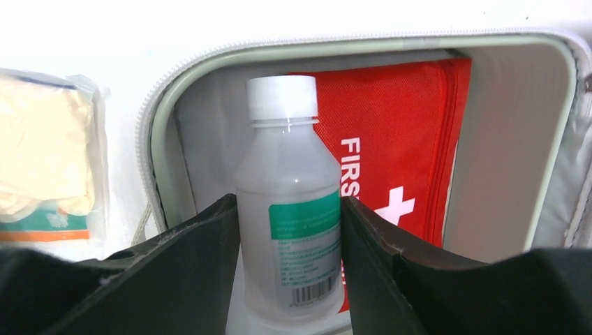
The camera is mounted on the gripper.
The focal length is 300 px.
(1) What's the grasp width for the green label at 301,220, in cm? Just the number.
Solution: 1.3
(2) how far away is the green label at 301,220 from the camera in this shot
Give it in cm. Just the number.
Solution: 10.8
